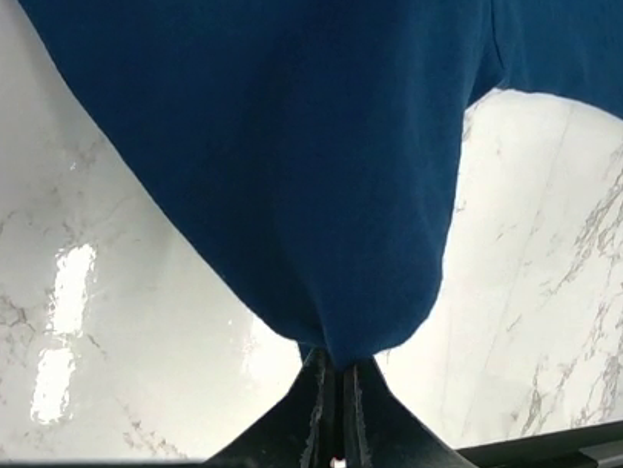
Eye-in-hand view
### depth check: point <183, 169> beyond point <537, 178>?
A: Yes
B: No
B: No

### Okay, point <533, 442> versus point <249, 94>: which one's closer to the camera?
A: point <533, 442>
B: point <249, 94>
B: point <249, 94>

### Point <149, 349> closer than 50 cm to the lens?
A: No
B: Yes
B: Yes

